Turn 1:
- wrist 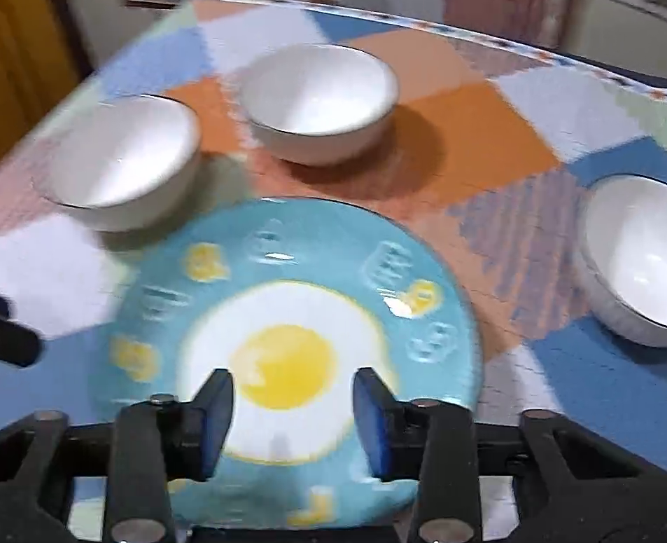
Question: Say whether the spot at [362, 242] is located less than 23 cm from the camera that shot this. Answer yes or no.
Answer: No.

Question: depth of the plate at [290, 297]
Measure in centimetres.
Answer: Roughly 30.3 cm.

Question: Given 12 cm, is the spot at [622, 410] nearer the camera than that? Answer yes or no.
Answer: No.

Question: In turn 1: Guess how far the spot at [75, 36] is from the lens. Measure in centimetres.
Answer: Roughly 61.0 cm.

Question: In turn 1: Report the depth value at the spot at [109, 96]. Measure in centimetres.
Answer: Roughly 47.5 cm.

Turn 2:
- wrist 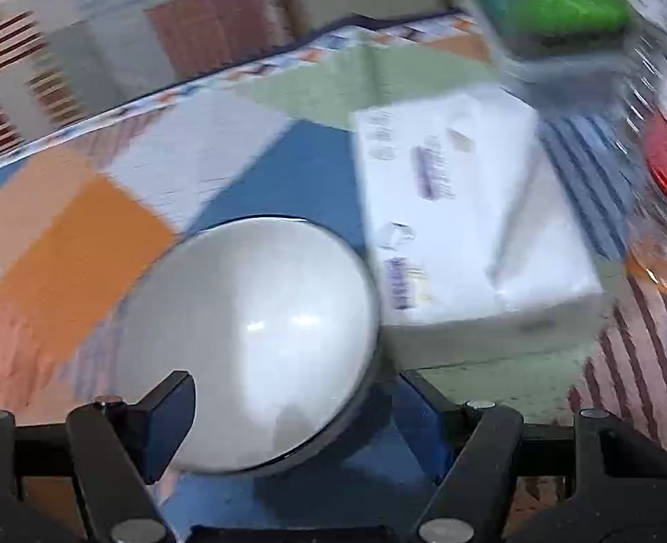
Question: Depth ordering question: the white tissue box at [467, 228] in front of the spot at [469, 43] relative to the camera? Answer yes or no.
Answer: Yes.

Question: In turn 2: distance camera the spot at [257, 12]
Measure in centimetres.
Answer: Roughly 105.4 cm.

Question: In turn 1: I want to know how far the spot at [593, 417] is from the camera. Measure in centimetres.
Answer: Roughly 27.4 cm.

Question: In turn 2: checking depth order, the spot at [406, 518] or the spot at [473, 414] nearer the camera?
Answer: The spot at [473, 414].

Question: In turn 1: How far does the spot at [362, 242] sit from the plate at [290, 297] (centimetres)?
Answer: Roughly 5.2 cm.

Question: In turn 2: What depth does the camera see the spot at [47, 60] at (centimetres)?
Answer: Roughly 105.8 cm.

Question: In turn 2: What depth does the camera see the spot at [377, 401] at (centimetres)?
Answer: Roughly 22.6 cm.

